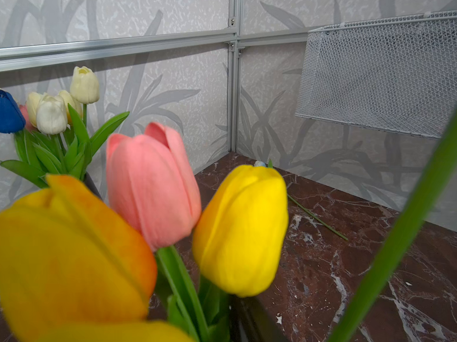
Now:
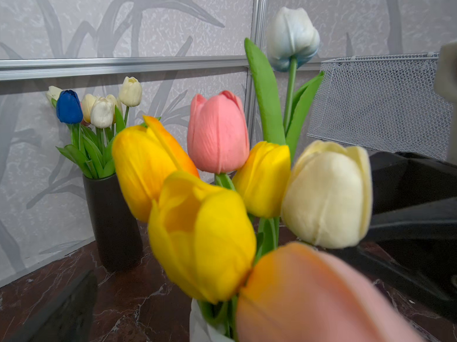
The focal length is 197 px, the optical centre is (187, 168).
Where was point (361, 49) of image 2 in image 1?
[350, 14]
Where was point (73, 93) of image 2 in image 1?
[5, 94]
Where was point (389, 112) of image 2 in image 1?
[381, 84]
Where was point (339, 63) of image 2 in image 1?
[327, 32]
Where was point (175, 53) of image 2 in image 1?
[144, 32]
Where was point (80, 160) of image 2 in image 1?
[30, 176]
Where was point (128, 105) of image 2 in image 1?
[84, 102]
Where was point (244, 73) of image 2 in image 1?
[225, 50]
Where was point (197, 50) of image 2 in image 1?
[169, 26]
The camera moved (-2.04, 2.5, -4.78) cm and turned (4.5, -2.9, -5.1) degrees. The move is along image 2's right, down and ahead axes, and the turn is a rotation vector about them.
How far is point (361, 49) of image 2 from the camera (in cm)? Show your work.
Match in image 1: (350, 14)
Lens distortion: small, but non-square pixels can throw off triangulation
Estimated depth ≈ 50.6 cm
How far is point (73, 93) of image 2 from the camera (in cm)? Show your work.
Match in image 1: (5, 94)
Lens distortion: small, but non-square pixels can throw off triangulation
Estimated depth ≈ 27.9 cm
